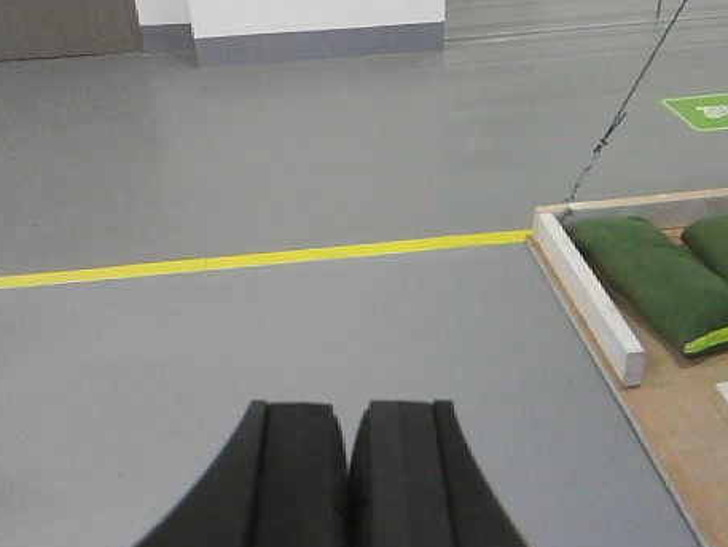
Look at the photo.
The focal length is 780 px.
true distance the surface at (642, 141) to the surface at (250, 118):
4 ft.
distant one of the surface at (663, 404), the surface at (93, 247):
The surface at (93, 247).
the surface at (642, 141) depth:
7 ft.
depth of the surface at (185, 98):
9 ft.
